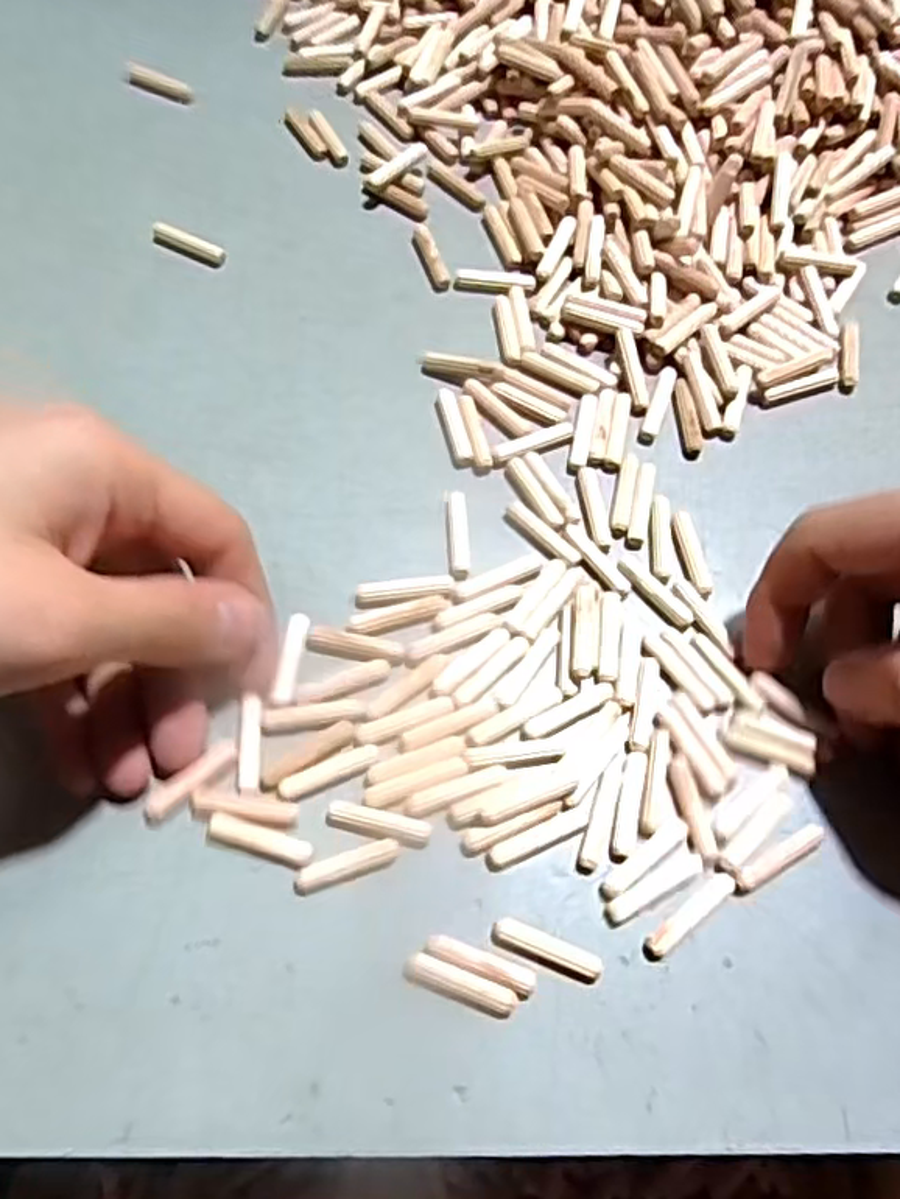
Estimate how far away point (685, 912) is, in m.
0.237
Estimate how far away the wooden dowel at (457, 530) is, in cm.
28.7
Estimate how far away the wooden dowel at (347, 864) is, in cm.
24.3
